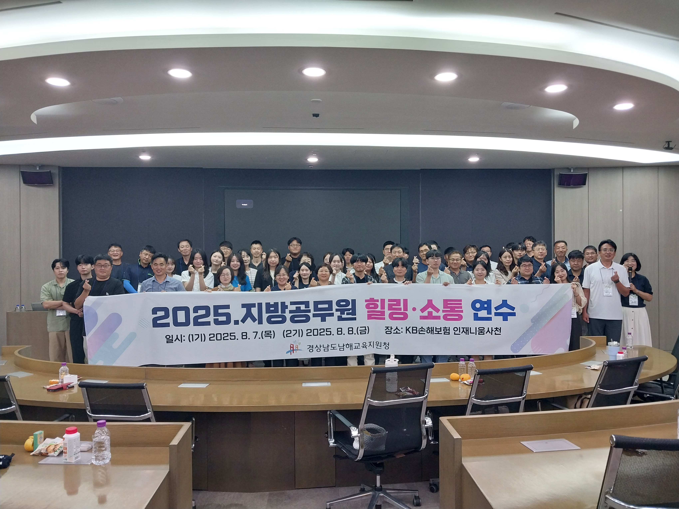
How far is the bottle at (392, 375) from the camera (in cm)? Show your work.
Opposite edges: (391, 354), (391, 393)
Real size ≈ 26.3 cm
Apparent size = 393 - 354 = 39 px
Focal length ≈ 510 px
Depth = focal length * real size / apparent size = 510 * 26.3 / 39 = 343.9 cm
